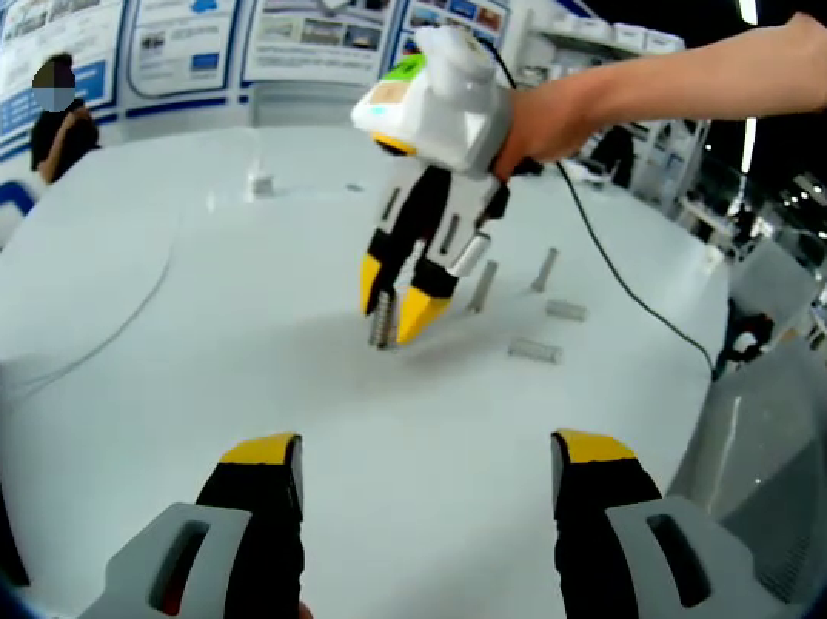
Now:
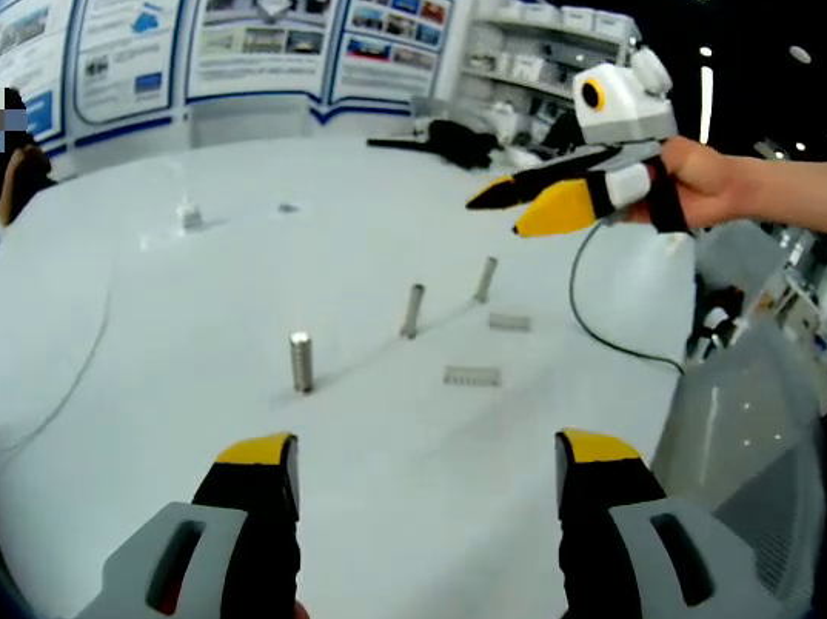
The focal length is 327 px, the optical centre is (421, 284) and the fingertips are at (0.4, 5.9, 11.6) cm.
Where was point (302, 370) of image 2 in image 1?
[383, 323]
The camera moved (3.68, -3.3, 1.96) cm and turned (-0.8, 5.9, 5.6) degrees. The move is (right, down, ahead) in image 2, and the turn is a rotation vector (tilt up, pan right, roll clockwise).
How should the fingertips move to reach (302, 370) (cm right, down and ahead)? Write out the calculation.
In image 1: (383, 323)
Lens distortion: too large to triangulate
Depth by eye ~ 22.4 cm
Right of the camera ~ -8.8 cm
Down from the camera ~ 6.3 cm
From the fingertips = (right, down, depth) - fingertips = (-8.8, 6.3, 22.4) - (0.4, 5.9, 11.6) = (-9.2, 0.4, 10.8) cm
If I closed now, would that point be between the fingertips? no
